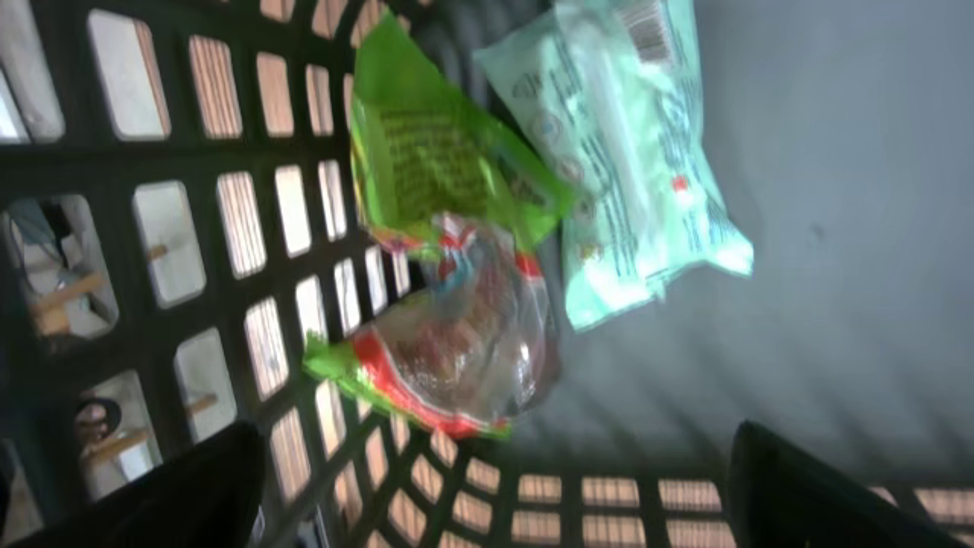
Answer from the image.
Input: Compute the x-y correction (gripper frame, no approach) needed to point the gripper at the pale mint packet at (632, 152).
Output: 54 mm right, 32 mm up
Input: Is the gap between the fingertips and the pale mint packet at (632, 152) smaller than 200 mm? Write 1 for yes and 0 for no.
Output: 1
